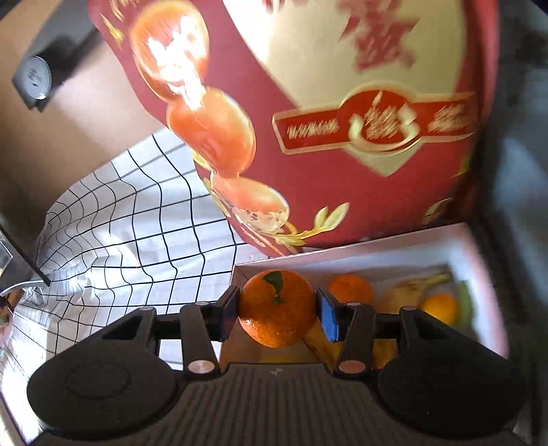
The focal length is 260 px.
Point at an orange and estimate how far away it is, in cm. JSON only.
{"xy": [277, 308], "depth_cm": 11.5}
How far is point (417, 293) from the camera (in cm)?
18.0
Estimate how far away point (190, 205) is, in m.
0.320
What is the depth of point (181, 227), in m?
0.315
